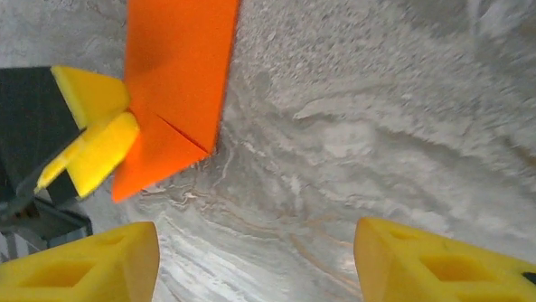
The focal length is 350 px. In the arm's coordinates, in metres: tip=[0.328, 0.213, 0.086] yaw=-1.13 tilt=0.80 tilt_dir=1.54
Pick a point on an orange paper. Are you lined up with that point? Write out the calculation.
Orange paper: at (175, 58)
Going straight down, the gripper lands at: (371, 174)
Gap right in the image ≈ -0.120 m
Gap up in the image ≈ 0.050 m
Image right, in the arm's axes = (cos(yaw), sin(yaw)) = (cos(-1.13), sin(-1.13)) = (0.427, -0.904)
Image up, in the arm's axes = (-sin(yaw), cos(yaw)) = (0.904, 0.427)
Move = gap right × image right + gap up × image up = -0.120 × (0.427, -0.904) + 0.050 × (0.904, 0.427) = (-0.006, 0.130) m
New position = tip + move = (0.328, 0.213) + (-0.006, 0.130) = (0.322, 0.343) m
Length of the move = √((-0.006)² + 0.130²) = 0.130 m
Lined up (within 0.02 m)? 0.130 ≥ 0.02, so no
